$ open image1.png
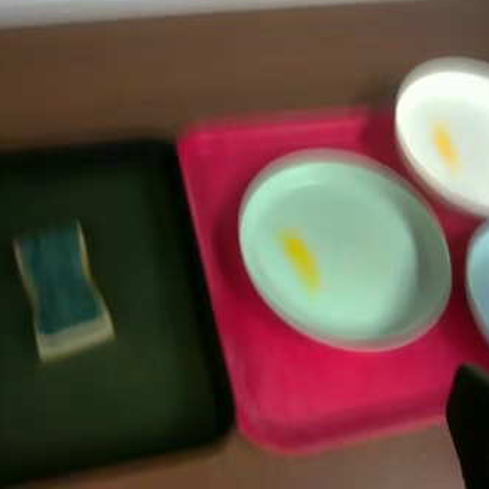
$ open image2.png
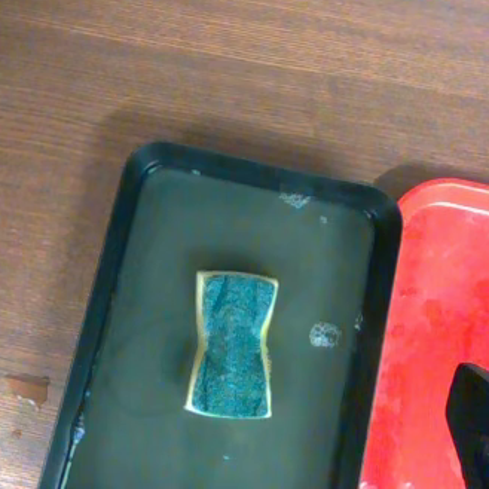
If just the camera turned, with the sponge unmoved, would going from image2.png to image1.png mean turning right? Yes
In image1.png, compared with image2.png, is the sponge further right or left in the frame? Left
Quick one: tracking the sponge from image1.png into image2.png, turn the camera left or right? Right
